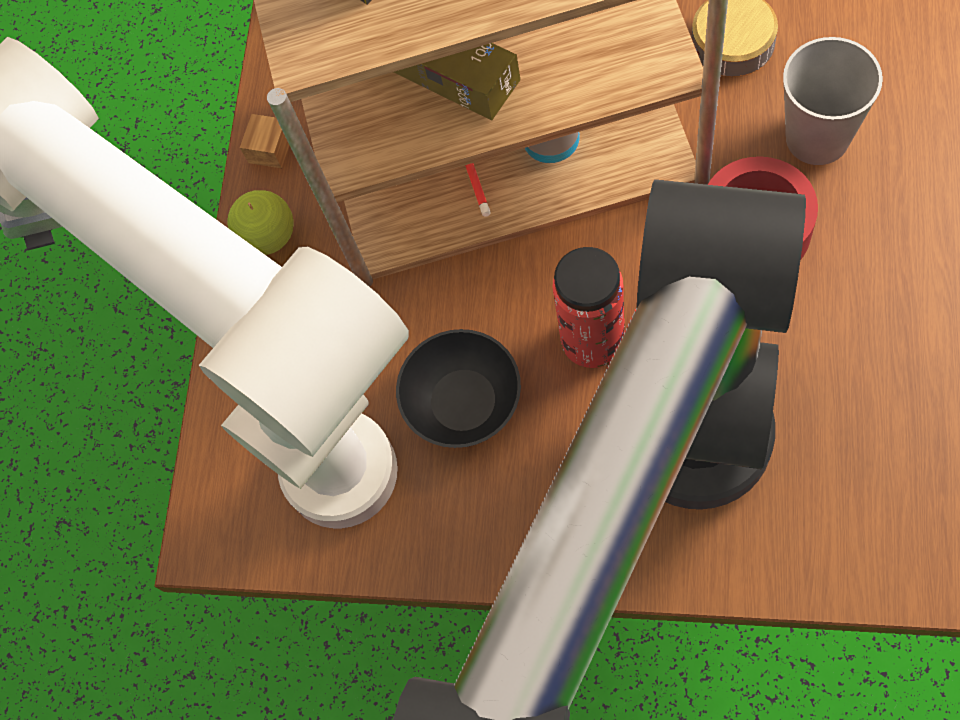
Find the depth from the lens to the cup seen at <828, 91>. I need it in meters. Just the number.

1.23

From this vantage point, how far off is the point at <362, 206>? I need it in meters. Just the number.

1.27

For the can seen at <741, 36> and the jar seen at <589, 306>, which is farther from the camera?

can

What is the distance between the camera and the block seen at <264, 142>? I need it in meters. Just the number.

1.29

